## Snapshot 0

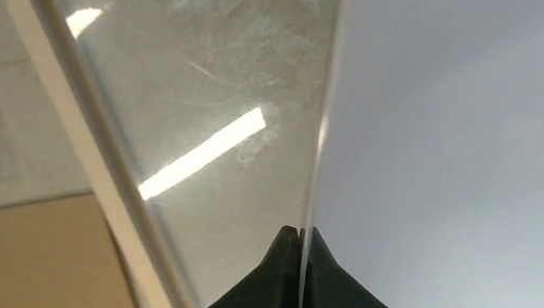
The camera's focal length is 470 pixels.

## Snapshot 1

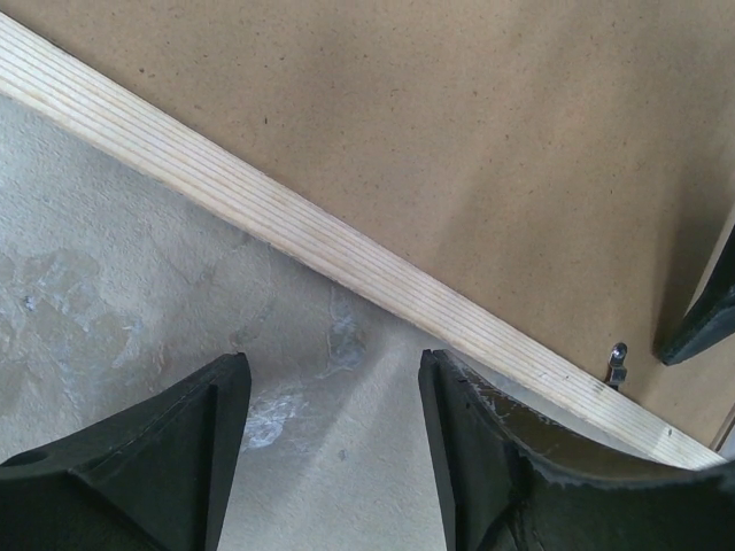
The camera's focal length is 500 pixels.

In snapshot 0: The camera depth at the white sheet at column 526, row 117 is 23.3 centimetres.
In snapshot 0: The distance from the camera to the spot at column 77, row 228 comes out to 30.4 centimetres.
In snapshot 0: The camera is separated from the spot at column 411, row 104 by 24.3 centimetres.
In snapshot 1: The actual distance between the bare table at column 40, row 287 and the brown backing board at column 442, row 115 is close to 12.2 centimetres.
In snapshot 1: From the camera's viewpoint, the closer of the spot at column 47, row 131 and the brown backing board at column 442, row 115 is the spot at column 47, row 131.
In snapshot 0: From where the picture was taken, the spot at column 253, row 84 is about 26.1 centimetres away.
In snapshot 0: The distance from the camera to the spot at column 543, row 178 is 23.7 centimetres.
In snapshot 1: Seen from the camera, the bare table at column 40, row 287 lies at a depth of 12.8 centimetres.
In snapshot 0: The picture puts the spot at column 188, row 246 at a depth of 29.0 centimetres.
